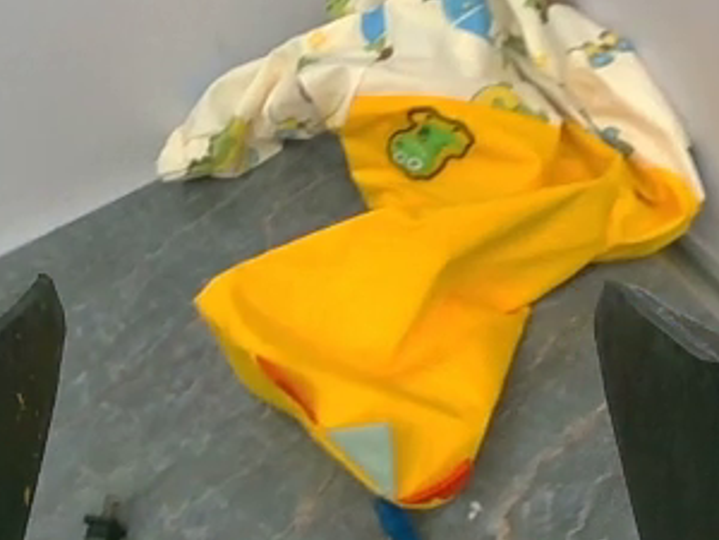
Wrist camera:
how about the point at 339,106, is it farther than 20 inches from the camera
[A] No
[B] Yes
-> B
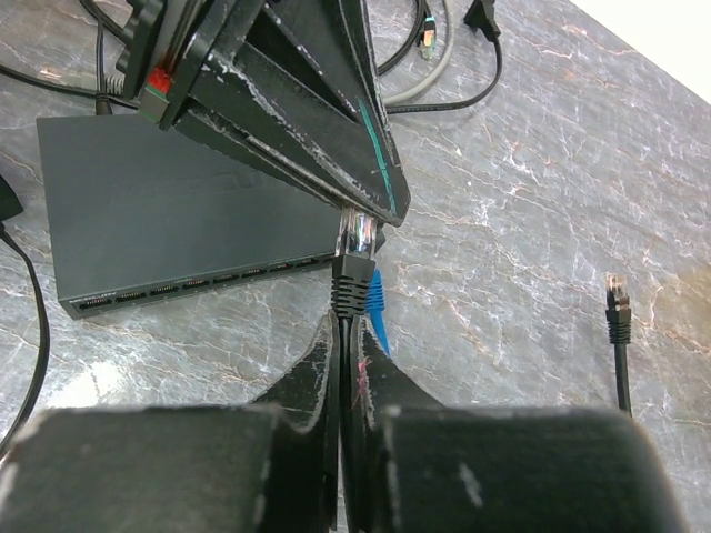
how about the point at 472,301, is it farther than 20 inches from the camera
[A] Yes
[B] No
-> B
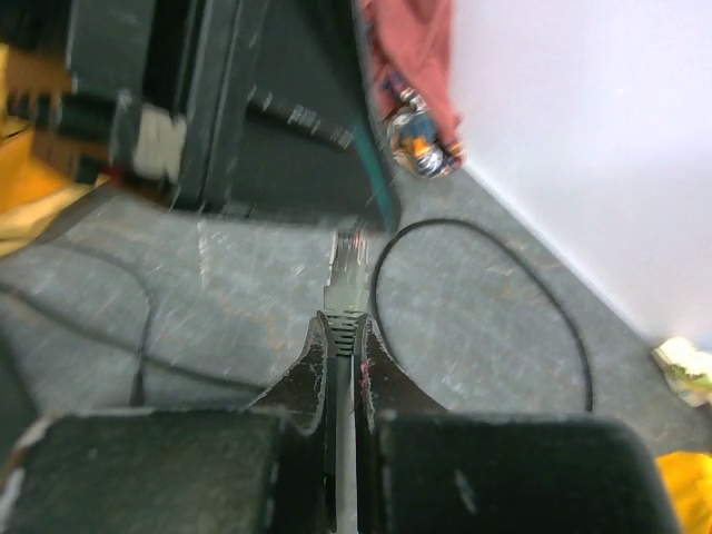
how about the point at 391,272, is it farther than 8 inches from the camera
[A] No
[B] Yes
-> B
